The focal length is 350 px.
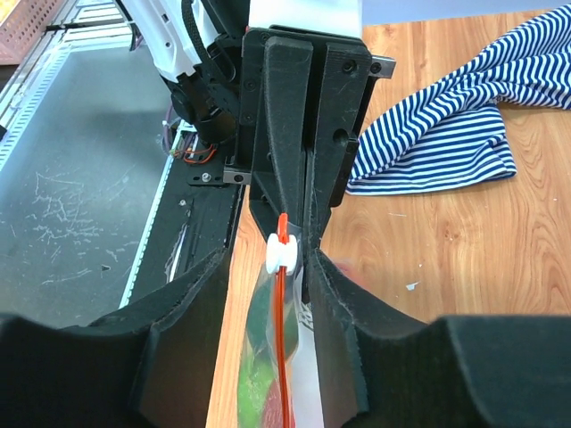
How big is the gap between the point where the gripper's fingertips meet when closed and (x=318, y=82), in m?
0.09

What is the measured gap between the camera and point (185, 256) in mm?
474

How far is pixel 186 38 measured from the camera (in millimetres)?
379

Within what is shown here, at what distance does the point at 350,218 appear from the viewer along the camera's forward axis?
1.497ft

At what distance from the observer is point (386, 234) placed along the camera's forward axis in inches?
17.17

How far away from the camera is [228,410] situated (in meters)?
0.38

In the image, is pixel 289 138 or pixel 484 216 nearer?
pixel 289 138

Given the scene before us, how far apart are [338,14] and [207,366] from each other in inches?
6.51

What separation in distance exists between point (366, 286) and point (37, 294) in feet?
1.49

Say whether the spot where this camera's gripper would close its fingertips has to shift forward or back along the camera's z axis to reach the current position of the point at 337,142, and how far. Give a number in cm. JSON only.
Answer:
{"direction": "forward", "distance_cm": 2.4}

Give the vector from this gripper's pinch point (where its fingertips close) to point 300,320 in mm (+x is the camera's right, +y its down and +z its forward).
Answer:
(14, 28, 3)

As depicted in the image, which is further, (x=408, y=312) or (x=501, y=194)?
(x=501, y=194)

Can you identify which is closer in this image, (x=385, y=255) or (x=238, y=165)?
(x=238, y=165)

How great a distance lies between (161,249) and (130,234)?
0.06 m

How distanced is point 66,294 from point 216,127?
31.6cm

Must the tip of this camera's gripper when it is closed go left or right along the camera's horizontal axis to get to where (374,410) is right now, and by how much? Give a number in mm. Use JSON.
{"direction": "right", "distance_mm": 22}

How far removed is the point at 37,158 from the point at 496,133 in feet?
2.45

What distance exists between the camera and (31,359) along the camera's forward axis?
0.04 m

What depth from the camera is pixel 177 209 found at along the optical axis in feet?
1.67

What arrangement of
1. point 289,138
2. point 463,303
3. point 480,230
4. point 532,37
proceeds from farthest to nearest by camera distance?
point 532,37 → point 480,230 → point 463,303 → point 289,138

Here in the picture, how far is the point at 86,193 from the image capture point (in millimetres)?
560

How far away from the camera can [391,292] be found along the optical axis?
40.2cm

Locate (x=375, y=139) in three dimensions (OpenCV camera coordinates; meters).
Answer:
(0.127, -0.099, 0.476)

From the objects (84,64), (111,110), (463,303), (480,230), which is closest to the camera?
(463,303)

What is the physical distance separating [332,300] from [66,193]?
60.8 cm

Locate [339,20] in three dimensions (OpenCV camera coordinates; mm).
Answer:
(28, -94, 169)

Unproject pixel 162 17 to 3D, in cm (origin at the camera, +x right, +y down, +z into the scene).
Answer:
(-12.9, -20.9, 37.0)
